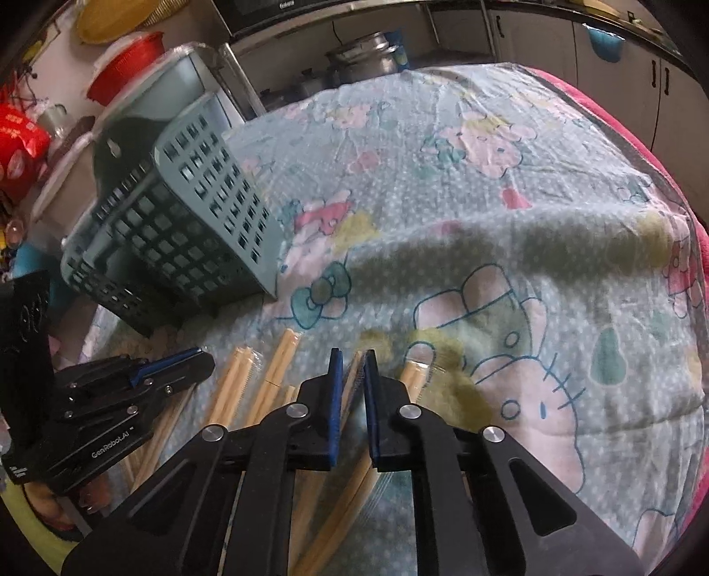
Prompt: How far away from the viewer does the surface at (364, 500) sit in m? Just the number.
Response: 0.093

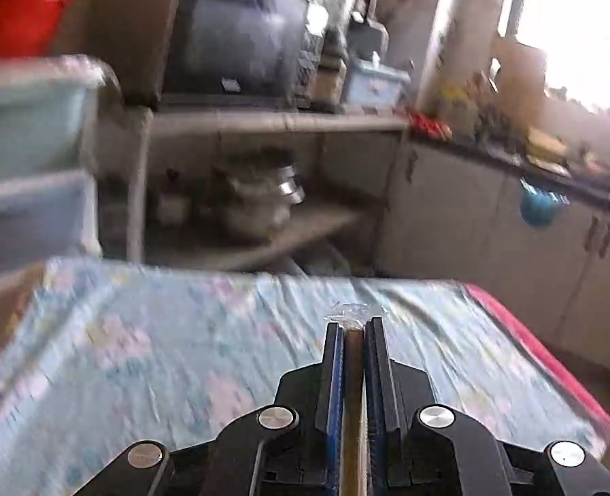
Prompt: How far away from the viewer does the surface at (475, 248) sit in m? Just the number.
Response: 1.534

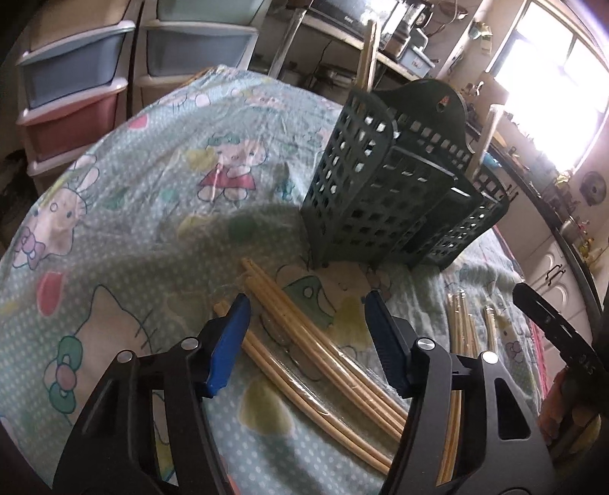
Prompt: How far away from the viewer does the surface at (195, 291) sit in m? Just the number.
Response: 0.127

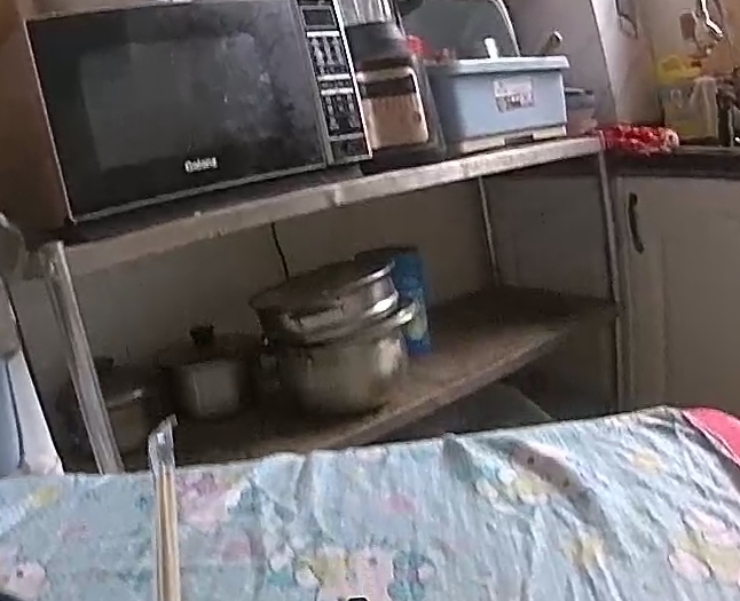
Prompt: How far away from the viewer does the surface at (139, 292) sit in m? Just the number.
Response: 1.174

